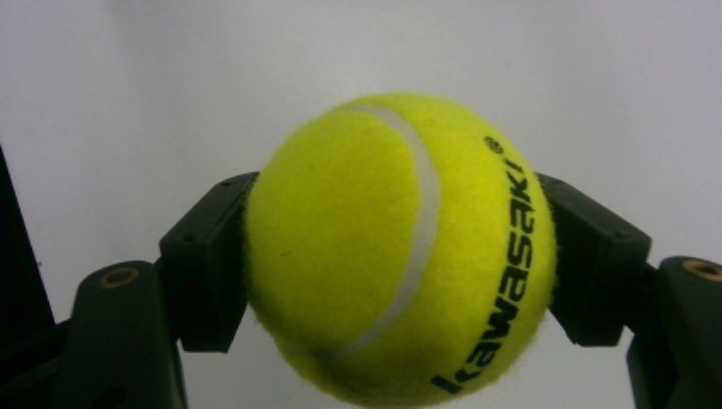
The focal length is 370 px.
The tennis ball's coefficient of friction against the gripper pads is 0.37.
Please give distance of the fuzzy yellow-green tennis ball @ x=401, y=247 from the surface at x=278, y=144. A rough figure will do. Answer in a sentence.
The distance of the fuzzy yellow-green tennis ball @ x=401, y=247 from the surface at x=278, y=144 is about 0.16 meters.
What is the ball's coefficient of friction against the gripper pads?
The coefficient of friction is 0.37.
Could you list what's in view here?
Tennis ball, black gripper fingers, pale surface
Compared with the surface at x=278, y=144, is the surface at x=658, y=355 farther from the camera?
No
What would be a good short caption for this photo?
Robot gripper holding a Kawasaki tennis ball
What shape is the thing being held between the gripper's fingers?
Round, a sphere
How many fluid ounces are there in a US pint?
There are 16 US fluid ounces in a US pint.
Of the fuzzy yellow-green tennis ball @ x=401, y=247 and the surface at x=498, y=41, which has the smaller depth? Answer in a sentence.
Comparing how far the fuzzy yellow-green tennis ball @ x=401, y=247 and the surface at x=498, y=41 are from the camera, the nearer is the fuzzy yellow-green tennis ball @ x=401, y=247.
